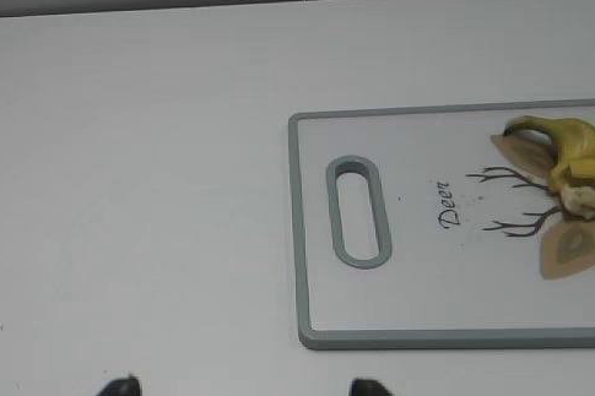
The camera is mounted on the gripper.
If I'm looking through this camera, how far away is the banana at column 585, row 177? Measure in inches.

16.3 in

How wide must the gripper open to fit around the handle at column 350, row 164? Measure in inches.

1.5 in

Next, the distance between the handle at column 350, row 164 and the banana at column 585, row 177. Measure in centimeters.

16.1 cm

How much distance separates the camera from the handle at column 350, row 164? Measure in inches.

18.6 in

